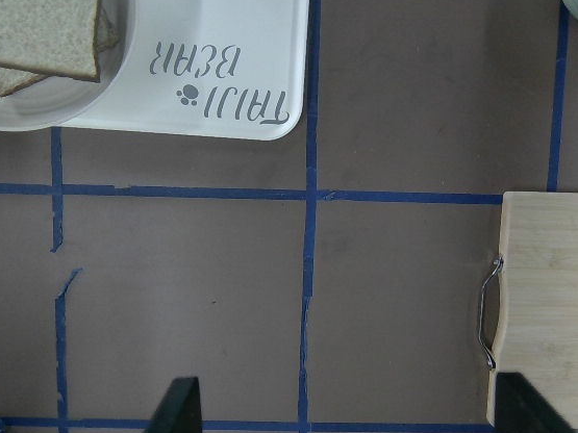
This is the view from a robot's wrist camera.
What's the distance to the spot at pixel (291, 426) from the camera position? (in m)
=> About 0.501 meters from the camera.
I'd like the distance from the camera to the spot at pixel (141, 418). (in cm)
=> It's roughly 50.1 centimeters from the lens.
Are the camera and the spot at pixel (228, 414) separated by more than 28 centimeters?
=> Yes
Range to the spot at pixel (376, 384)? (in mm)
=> It's about 493 millimeters away.
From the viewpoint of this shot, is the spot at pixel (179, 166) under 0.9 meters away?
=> Yes
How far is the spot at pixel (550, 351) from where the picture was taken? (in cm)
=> 46.9 centimeters.
